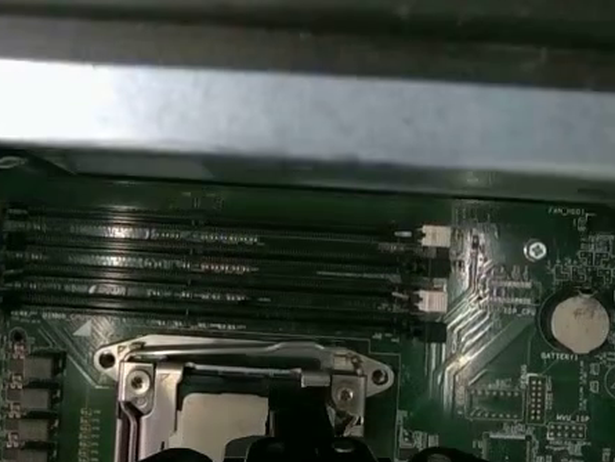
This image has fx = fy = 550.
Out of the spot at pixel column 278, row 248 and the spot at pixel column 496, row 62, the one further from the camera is the spot at pixel column 278, row 248.
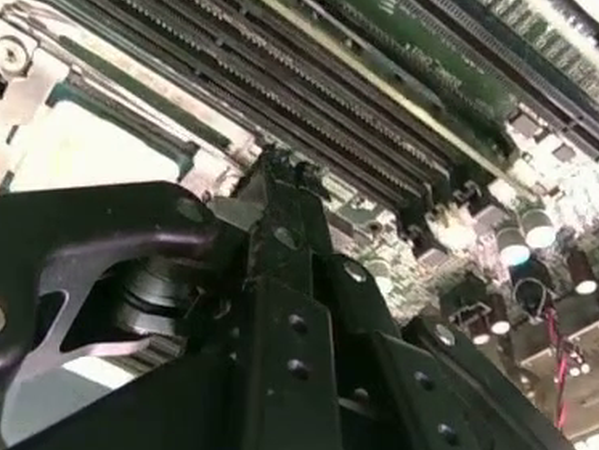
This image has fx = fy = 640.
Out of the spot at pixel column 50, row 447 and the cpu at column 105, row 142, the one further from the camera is the cpu at column 105, row 142.
